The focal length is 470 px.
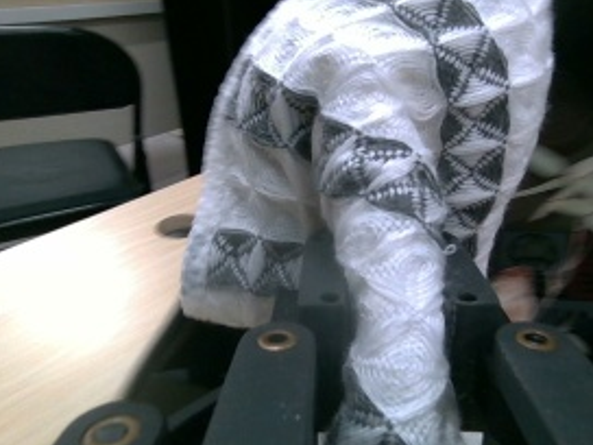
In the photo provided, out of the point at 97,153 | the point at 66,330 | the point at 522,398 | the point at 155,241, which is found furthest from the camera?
the point at 97,153

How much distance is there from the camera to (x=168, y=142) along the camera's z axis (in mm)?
1799

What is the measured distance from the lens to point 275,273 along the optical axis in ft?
0.394

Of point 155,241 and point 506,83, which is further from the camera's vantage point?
point 155,241

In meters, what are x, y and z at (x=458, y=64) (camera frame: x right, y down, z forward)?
(0.030, -0.029, 0.085)

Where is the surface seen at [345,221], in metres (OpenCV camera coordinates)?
(0.009, 0.000, 0.085)

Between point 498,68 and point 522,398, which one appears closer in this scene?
point 522,398

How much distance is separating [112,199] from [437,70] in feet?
3.542

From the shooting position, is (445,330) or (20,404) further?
(20,404)

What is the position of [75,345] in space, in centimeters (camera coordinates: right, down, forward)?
(-16.3, 9.2, 36.0)

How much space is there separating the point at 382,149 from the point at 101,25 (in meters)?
1.654

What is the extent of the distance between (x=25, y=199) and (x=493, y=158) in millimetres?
1112

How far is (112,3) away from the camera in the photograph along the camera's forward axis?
1483 millimetres

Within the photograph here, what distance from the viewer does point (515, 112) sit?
0.086 meters

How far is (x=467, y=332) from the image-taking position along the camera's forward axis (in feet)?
0.261

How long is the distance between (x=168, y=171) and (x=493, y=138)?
5.445 feet

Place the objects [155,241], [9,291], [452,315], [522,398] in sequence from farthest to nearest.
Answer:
[155,241] > [9,291] > [452,315] > [522,398]

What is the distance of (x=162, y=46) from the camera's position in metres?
1.633

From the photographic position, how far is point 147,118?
67.83 inches

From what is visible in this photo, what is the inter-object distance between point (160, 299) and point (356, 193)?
1.157 ft

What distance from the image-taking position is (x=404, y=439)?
0.228 feet

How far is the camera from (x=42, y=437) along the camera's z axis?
294mm

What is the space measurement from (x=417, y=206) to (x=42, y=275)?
1.408ft
